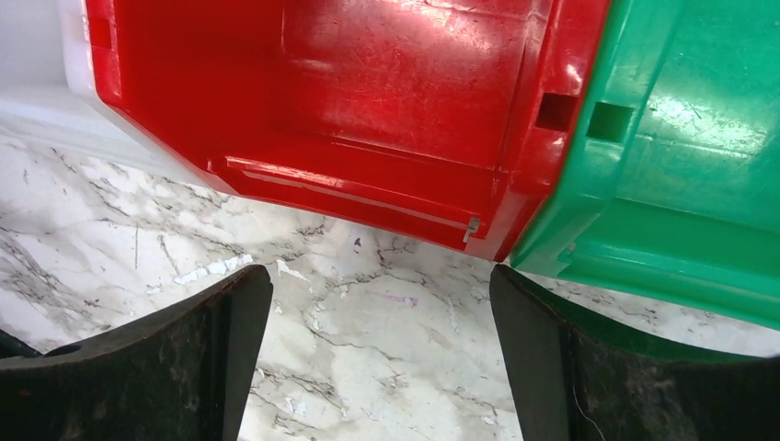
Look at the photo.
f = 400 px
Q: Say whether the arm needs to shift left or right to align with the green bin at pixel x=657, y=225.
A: Right.
